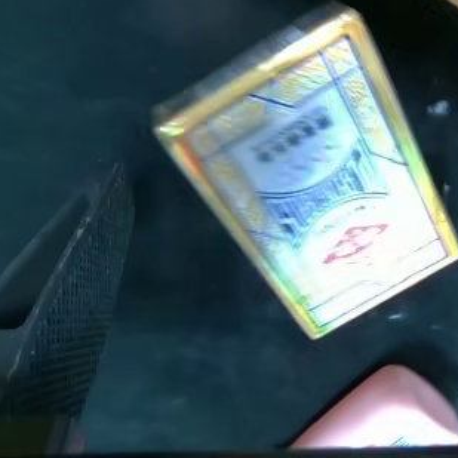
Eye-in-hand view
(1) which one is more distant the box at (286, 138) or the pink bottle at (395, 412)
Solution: the pink bottle
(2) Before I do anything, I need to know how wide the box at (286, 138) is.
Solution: 6.0 centimetres
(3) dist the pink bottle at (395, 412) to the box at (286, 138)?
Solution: 12.5 centimetres
